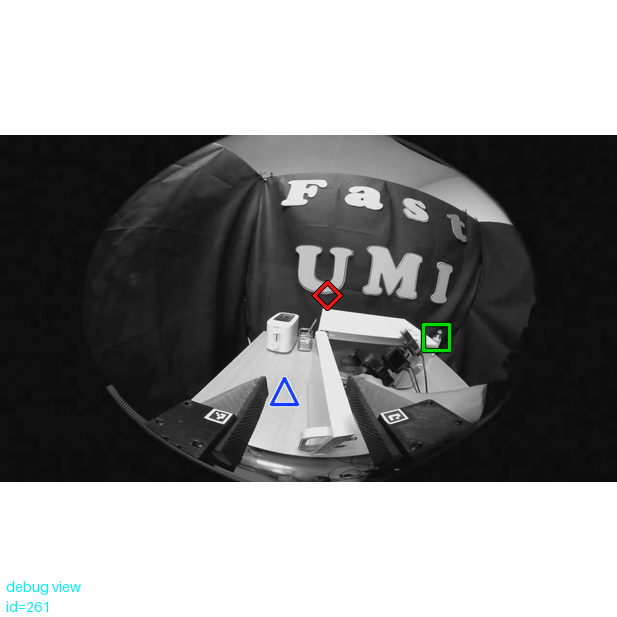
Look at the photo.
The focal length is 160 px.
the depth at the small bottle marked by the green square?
About 619 mm
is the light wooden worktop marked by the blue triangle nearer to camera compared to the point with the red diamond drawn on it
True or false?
True
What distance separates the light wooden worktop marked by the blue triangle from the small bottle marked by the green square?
About 813 mm
